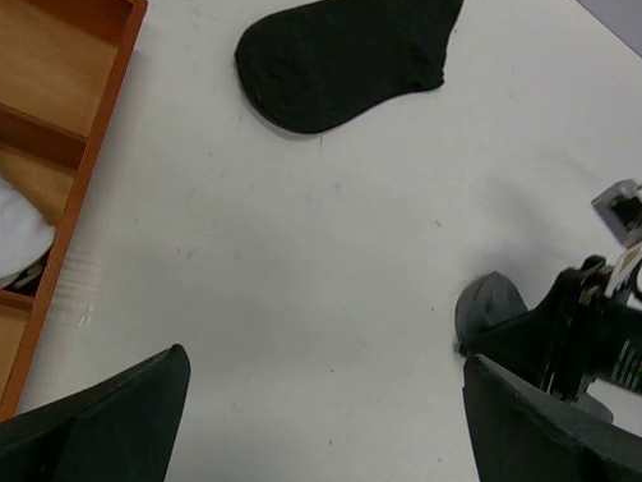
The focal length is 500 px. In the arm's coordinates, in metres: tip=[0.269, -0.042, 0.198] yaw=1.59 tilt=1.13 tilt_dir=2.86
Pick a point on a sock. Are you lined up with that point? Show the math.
Sock: pixel (318, 63)
Spot straight below the gripper: (169, 371)
Offset right in the picture ~ 0.085 m
Offset up in the picture ~ 0.228 m
Picture right, in the arm's axes = (cos(yaw), sin(yaw)) = (cos(1.59), sin(1.59)) = (-0.019, 1.000)
Picture up, in the arm's axes = (-sin(yaw), cos(yaw)) = (-1.000, -0.019)
Move = offset right * picture right + offset up * picture up = 0.085 * (-0.019, 1.000) + 0.228 * (-1.000, -0.019) = (-0.230, 0.081) m
Target = tip + move = (0.269, -0.042) + (-0.230, 0.081) = (0.039, 0.039) m
Distance to move = sqrt((-0.230)**2 + 0.081**2) = 0.244 m
Lined up (within 0.02 m)? 0.244 >= 0.02, so no
